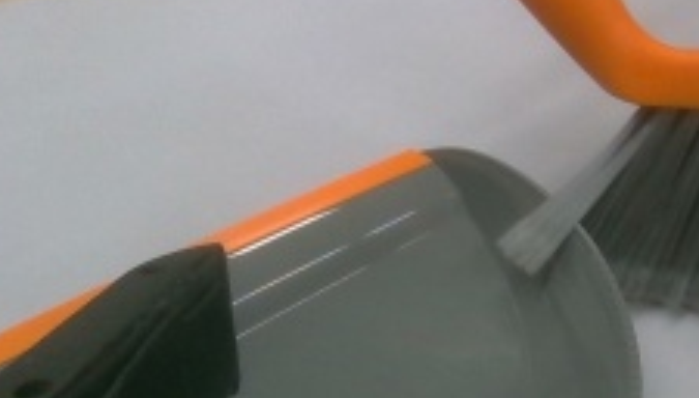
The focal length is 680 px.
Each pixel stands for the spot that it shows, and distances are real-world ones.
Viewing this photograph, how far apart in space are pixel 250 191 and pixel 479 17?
6.28 inches

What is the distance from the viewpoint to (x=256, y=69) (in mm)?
312

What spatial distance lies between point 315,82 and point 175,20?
0.089m

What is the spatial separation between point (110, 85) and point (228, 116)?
0.057m

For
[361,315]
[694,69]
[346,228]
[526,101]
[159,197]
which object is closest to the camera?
[694,69]

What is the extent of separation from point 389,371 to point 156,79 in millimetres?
181

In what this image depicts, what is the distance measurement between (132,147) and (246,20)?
0.333 ft

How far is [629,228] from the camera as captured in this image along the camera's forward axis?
7.95 inches

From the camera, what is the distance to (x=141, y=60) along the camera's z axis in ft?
1.054

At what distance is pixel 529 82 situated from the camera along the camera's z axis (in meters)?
0.294

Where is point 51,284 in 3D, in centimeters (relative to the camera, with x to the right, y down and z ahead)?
(-9.2, 2.7, 22.7)

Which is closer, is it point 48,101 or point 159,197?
point 159,197

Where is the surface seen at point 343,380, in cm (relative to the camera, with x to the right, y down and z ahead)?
(-0.1, 5.1, 19.0)

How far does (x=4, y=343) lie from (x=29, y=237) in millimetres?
48

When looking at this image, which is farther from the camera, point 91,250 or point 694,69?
point 91,250

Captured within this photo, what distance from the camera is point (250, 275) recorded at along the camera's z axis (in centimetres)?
21.7

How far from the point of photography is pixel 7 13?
35.5 cm

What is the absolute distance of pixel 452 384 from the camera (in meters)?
0.186

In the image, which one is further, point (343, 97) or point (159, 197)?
point (343, 97)

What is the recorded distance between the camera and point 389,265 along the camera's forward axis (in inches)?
8.63

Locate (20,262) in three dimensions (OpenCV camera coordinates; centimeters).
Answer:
(-10.4, 2.1, 23.5)

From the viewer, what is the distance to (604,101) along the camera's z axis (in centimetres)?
28.1

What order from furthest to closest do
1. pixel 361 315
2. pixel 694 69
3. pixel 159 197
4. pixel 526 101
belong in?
1. pixel 526 101
2. pixel 159 197
3. pixel 361 315
4. pixel 694 69
